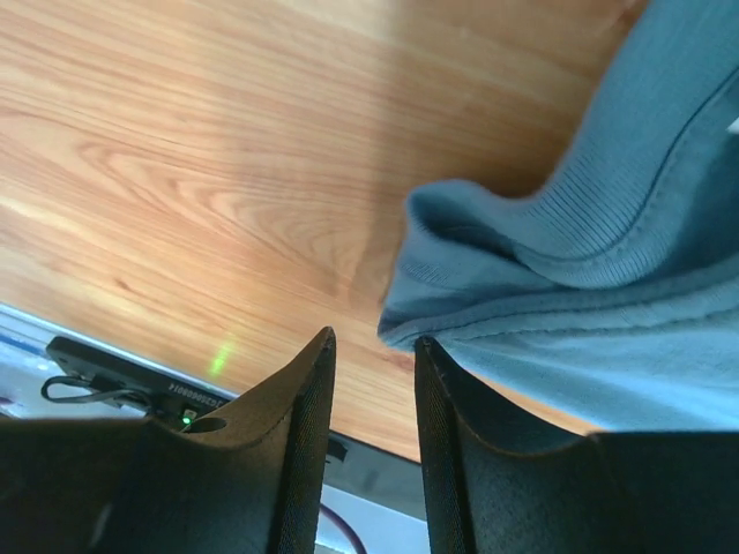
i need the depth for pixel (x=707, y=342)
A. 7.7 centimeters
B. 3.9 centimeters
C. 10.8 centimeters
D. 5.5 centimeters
C
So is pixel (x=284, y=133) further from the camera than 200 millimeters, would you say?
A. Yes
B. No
B
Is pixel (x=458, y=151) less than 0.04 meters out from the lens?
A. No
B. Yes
A
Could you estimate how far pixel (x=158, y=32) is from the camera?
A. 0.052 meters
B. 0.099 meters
B
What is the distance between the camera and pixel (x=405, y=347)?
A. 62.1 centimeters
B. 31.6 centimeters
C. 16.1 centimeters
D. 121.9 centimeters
C
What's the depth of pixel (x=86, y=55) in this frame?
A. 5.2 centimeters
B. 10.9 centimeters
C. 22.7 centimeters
B
